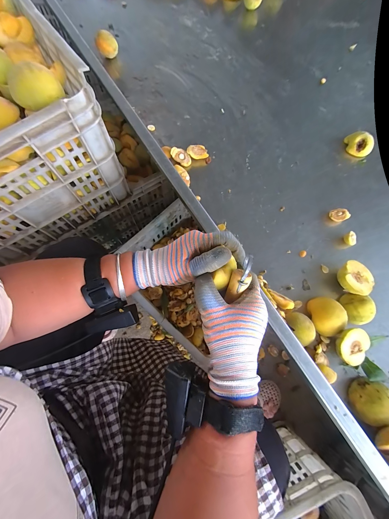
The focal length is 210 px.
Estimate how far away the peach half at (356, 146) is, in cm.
47.0
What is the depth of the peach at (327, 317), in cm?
35.0
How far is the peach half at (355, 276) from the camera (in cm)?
37.0
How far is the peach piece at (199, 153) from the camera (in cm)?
45.0
